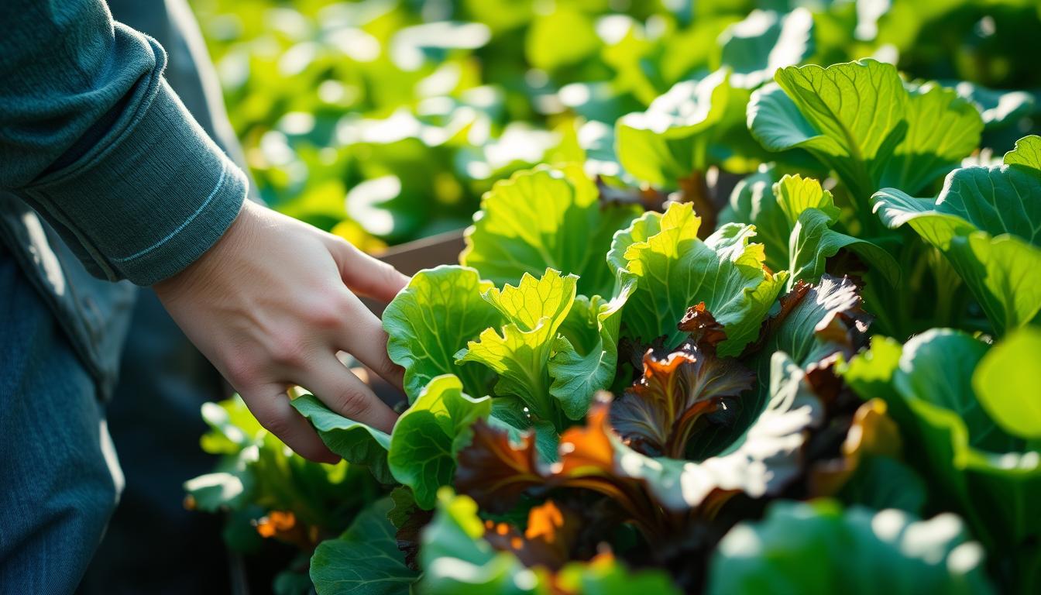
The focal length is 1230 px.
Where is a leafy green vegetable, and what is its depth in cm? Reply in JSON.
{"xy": [640, 472], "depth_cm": 72.6}
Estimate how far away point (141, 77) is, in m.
0.86
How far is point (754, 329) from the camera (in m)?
0.86
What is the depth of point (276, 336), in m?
0.88
